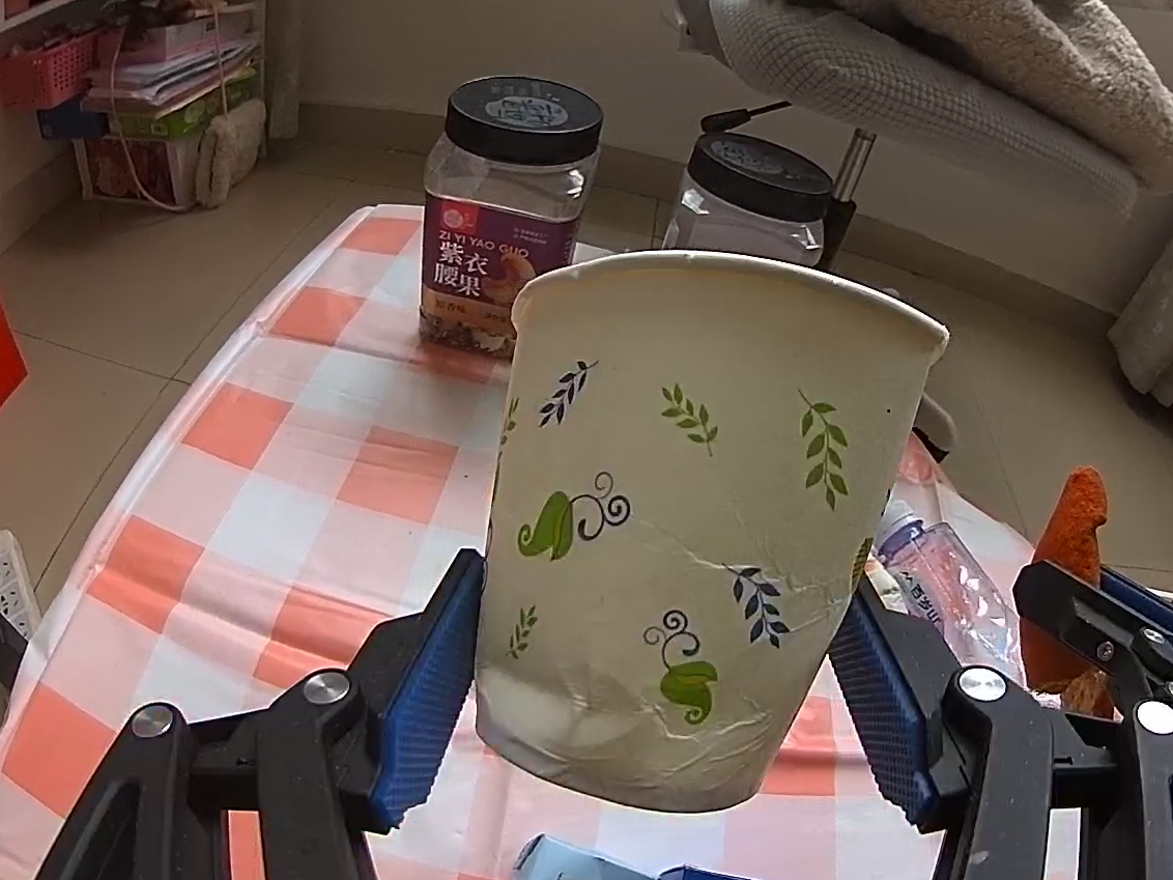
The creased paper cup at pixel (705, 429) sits 8.5 cm from the camera.
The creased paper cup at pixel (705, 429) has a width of 5.9 cm.
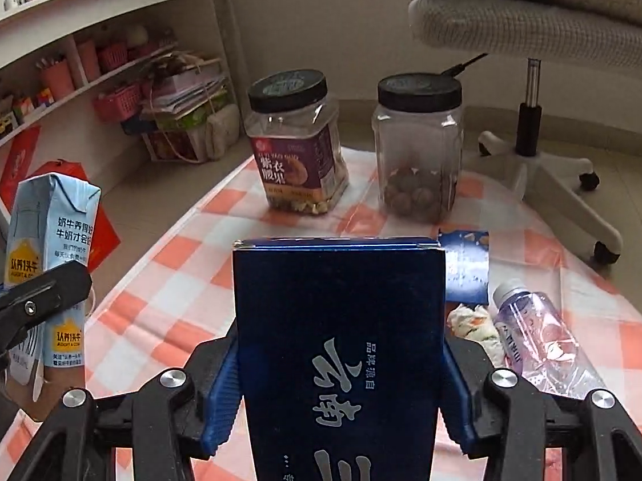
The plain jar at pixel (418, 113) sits 33.6 cm from the camera.
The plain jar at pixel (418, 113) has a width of 9.3 cm.
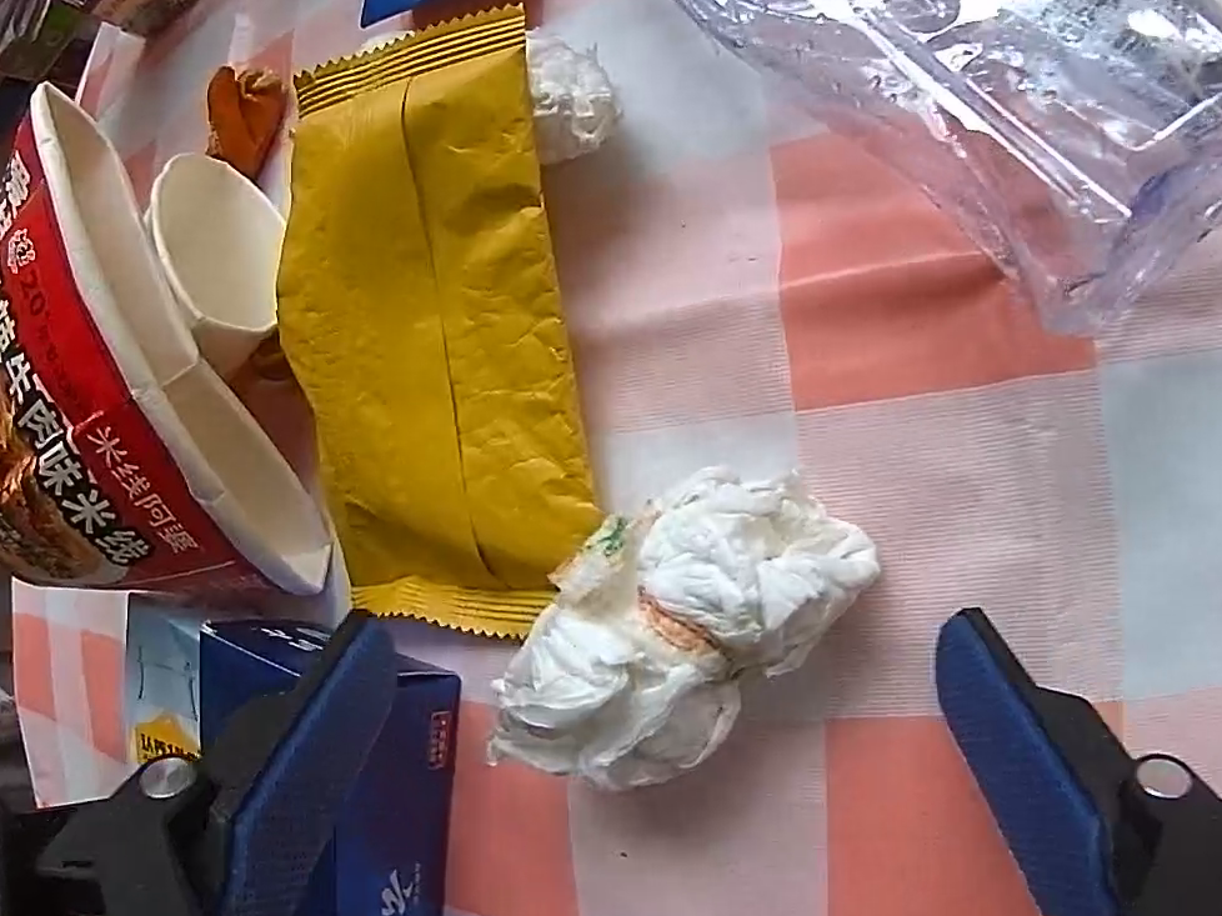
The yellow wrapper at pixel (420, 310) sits 15.2 cm from the camera.
